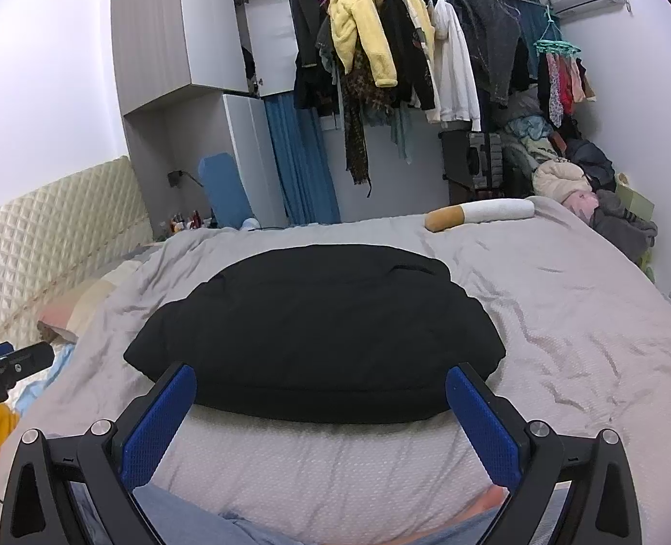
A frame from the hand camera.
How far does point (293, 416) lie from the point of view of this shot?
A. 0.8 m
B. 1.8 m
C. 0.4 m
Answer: C. 0.4 m
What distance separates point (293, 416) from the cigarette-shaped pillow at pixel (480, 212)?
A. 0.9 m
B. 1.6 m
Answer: A. 0.9 m
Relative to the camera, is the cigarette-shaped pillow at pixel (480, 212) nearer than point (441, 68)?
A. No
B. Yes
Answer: B. Yes
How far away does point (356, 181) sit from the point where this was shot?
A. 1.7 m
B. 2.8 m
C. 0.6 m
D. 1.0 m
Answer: A. 1.7 m
